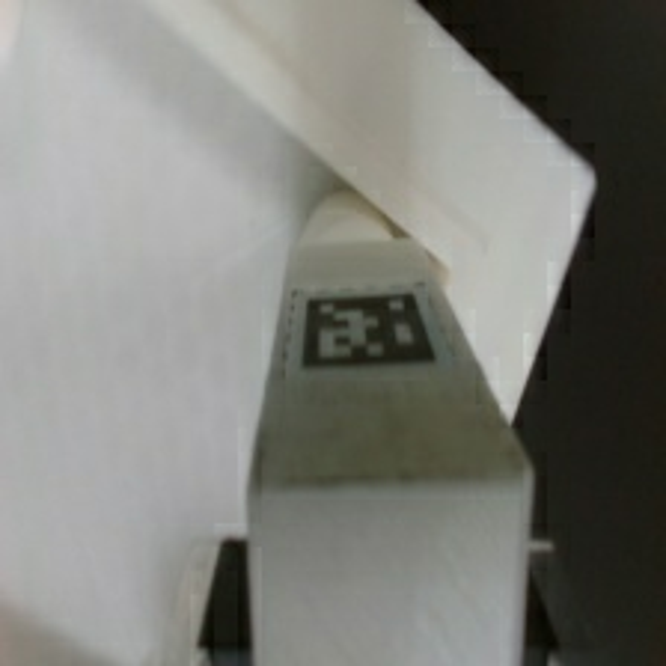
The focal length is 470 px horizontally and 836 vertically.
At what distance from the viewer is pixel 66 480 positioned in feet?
0.505

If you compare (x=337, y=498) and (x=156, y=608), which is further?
(x=156, y=608)

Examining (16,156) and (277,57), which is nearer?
(277,57)

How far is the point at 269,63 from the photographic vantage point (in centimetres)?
10.9

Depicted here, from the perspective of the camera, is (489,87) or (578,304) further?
(578,304)

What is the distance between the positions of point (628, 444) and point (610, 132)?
0.062 metres

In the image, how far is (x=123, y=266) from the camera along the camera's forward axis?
0.465 ft

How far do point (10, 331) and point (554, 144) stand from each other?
15.8 centimetres

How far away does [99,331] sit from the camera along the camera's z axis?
145mm

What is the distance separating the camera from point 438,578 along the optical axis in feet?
0.208

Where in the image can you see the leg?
(373,447)

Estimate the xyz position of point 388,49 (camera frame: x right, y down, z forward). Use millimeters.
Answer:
(12, -37, 110)

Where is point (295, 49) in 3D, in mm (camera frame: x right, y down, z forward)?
(-10, -36, 109)

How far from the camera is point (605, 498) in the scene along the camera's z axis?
0.167 meters

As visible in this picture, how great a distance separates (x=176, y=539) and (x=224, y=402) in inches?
1.31

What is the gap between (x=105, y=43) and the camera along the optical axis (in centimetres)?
13.0

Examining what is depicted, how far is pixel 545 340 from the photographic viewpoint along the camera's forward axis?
0.155 metres
